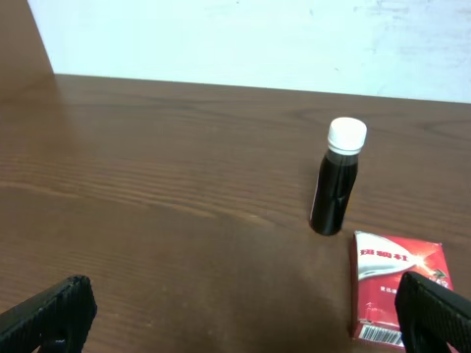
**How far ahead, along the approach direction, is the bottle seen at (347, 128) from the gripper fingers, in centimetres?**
around 17.3 cm

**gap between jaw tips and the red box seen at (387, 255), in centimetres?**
around 20.5 cm

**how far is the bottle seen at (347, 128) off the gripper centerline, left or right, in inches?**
right 3.4 in

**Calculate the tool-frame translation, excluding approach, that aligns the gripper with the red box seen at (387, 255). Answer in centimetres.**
right 12.1 cm, down 9.8 cm

